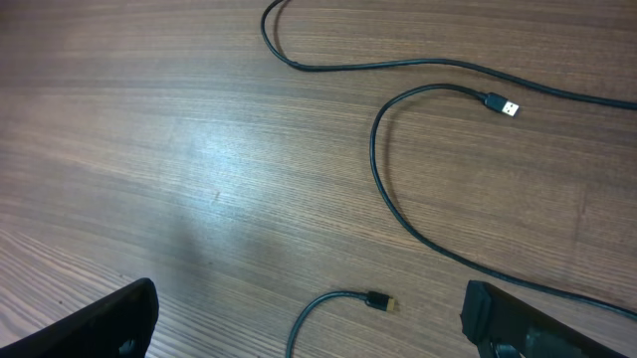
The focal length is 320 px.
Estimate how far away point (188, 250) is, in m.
0.397
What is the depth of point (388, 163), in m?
0.357
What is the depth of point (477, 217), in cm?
31.9
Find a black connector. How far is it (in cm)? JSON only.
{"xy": [379, 301], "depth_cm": 31.8}
